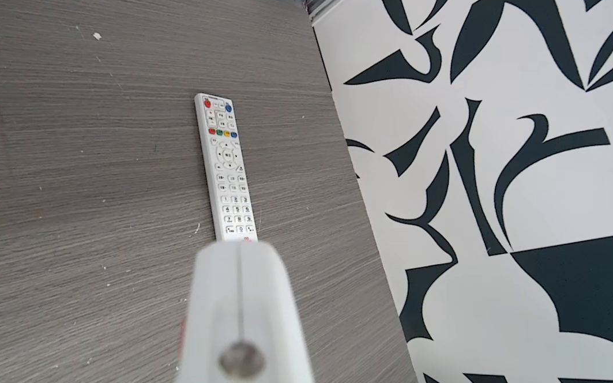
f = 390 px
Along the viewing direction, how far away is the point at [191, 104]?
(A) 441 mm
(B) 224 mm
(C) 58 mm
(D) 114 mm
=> A
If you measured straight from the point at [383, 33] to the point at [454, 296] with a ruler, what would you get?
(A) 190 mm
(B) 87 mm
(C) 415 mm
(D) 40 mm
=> C
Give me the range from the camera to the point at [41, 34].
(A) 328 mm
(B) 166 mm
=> A
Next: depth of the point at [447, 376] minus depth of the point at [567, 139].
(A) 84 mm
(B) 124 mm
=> B
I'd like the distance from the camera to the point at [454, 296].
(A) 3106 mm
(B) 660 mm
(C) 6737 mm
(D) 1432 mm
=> B
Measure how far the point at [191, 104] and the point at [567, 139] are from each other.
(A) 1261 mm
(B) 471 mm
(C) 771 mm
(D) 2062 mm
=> B
